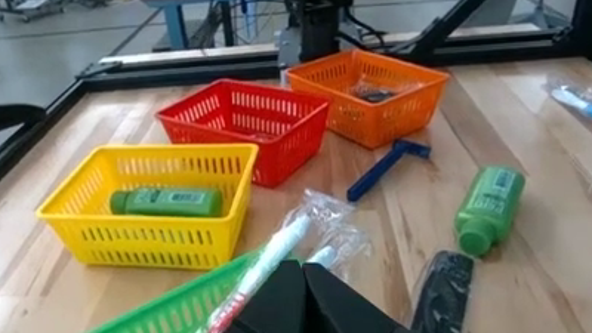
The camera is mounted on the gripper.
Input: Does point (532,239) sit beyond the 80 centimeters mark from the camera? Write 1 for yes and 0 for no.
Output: 0
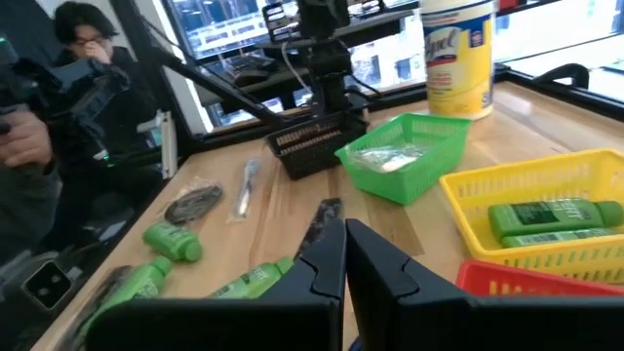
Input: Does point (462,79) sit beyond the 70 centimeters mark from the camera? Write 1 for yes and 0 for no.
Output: 0
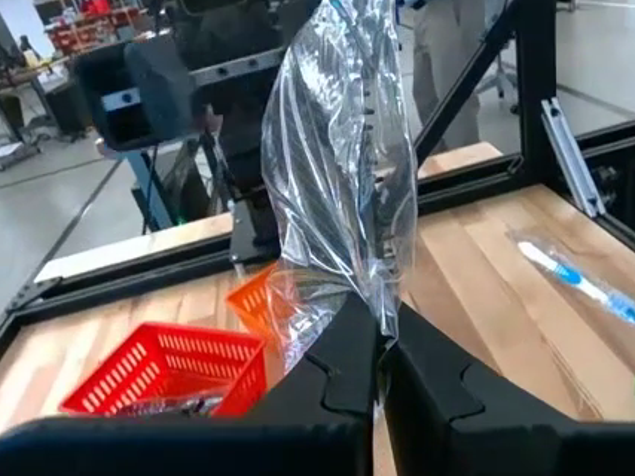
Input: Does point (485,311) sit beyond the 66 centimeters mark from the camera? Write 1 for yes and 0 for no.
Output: 0
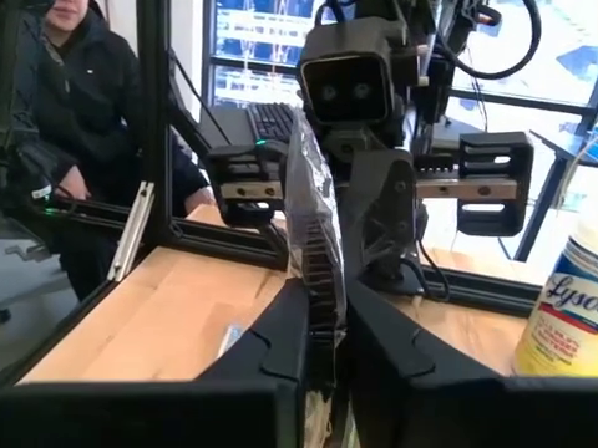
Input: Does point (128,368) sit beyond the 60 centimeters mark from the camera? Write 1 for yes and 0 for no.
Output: 0
